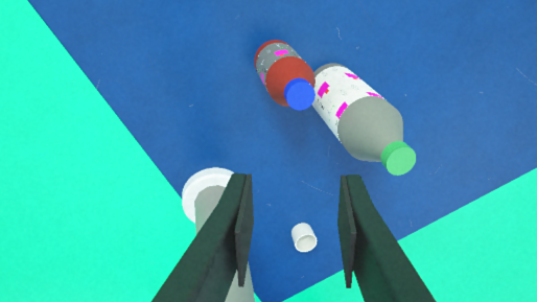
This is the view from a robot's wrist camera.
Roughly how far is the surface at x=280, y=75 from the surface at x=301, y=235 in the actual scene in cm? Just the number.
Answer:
29.3
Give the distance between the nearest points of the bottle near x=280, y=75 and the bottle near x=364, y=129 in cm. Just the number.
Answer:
2.6
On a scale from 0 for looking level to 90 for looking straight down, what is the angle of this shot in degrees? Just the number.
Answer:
61
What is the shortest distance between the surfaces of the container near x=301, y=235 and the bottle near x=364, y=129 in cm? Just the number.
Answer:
19.1
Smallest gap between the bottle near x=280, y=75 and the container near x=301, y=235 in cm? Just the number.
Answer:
24.0
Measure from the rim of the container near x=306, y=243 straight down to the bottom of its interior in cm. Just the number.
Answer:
2.7
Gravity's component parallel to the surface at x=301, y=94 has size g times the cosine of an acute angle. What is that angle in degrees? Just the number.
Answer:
90
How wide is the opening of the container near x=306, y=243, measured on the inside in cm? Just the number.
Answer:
3.2
